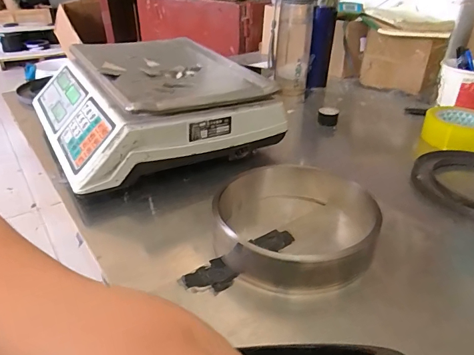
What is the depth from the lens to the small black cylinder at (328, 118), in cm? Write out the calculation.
Edges: (317, 116), (338, 116)
True size across the line of sight: about 4.0 cm
Apparent size = 338 - 317 = 21 px
Focal length: about 380 px
Depth = focal length * true size / apparent size = 380 * 4.0 / 21 = 72.4 cm
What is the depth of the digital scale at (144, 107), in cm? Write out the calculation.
Edges: (46, 137), (273, 81)
True size across the line of sight: about 37.8 cm
Apparent size = sqrt((273 - 46)^2 + (137 - 81)^2) = 234 px
Depth = focal length * true size / apparent size = 380 * 37.8 / 234 = 61.4 cm
